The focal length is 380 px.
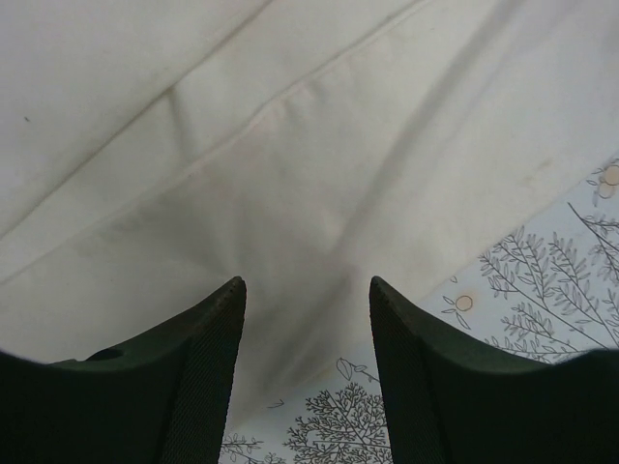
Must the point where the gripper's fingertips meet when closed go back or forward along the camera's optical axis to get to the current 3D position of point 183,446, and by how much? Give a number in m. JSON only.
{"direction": "back", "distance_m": 0.072}

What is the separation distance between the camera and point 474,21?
16.0 centimetres

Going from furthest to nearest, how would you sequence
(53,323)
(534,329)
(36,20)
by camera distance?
1. (534,329)
2. (53,323)
3. (36,20)

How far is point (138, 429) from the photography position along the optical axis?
0.198ft

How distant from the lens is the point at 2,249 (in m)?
0.157

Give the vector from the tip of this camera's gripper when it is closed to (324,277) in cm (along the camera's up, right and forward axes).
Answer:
(0.0, 0.8, 2.4)

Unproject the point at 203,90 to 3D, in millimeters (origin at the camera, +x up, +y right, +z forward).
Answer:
(60, -43, 154)

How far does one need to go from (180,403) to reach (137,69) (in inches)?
5.22

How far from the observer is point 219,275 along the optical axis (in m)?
0.168

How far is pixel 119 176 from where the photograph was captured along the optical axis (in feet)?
0.515

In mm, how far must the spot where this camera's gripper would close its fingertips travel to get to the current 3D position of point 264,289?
29

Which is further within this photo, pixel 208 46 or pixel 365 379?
pixel 365 379

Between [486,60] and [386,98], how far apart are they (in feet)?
0.156

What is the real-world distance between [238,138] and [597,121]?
0.163 meters

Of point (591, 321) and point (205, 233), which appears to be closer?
point (205, 233)

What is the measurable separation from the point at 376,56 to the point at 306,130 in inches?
1.69

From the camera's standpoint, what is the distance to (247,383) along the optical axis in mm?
179

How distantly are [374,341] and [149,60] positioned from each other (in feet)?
0.457

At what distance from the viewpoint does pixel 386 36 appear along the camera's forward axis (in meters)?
0.158

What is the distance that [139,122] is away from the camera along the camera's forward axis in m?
0.154

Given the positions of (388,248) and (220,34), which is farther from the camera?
(388,248)

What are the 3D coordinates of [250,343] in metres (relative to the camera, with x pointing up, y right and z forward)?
(-0.049, -0.027, 0.175)

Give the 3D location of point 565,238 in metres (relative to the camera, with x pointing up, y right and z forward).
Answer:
(-0.001, 0.124, 0.182)

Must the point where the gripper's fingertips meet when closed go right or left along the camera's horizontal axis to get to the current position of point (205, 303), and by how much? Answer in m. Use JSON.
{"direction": "left", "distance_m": 0.030}

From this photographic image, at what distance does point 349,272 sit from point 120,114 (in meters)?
0.117

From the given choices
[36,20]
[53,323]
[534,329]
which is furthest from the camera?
[534,329]

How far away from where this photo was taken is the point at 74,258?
161 mm
